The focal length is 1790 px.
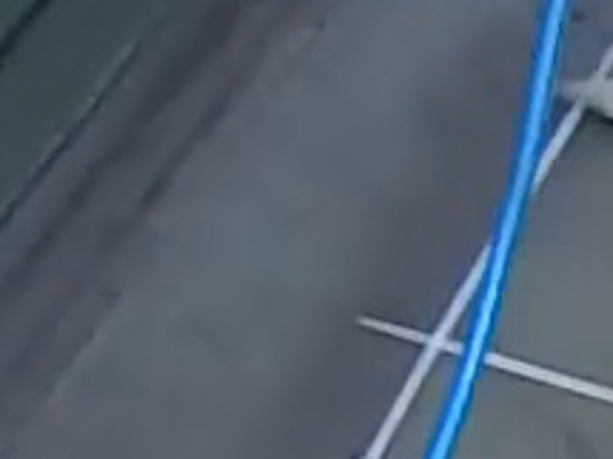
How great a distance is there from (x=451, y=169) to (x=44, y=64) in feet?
0.40

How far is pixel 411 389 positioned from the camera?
439 millimetres

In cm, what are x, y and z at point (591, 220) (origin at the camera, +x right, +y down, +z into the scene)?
(7.3, -0.2, 45.3)

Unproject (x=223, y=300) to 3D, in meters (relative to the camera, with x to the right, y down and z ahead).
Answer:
(-0.021, 0.018, 0.461)

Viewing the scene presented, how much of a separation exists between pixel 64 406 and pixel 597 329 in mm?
134

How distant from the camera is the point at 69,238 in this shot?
47.8cm

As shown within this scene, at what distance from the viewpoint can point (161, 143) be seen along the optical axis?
0.49 meters

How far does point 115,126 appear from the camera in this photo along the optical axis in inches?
19.50

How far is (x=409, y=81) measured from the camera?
1.614 ft

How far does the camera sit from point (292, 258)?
46.6 cm

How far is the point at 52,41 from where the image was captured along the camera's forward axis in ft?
1.69

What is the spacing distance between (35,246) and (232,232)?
0.172 ft

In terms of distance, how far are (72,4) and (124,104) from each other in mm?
40

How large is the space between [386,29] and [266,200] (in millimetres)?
63

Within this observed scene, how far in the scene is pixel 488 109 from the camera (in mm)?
485

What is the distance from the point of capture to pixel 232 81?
1.631 feet

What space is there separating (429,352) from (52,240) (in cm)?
10.7

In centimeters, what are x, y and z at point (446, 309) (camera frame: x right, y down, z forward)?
(3.5, 2.0, 45.0)
